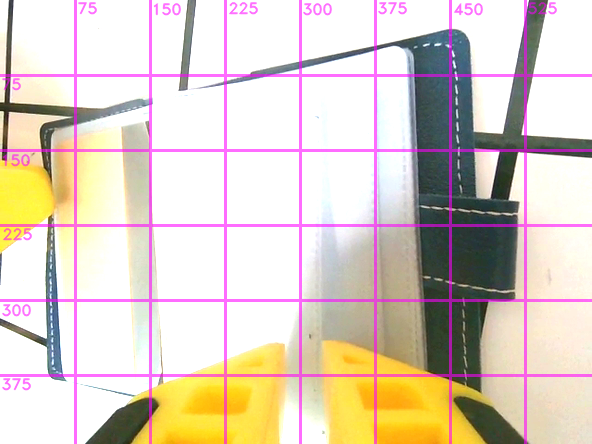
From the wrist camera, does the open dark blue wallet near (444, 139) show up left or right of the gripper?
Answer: right
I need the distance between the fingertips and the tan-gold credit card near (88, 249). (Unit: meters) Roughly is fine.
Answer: 0.09
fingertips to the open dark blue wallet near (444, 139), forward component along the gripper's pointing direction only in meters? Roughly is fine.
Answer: 0.02
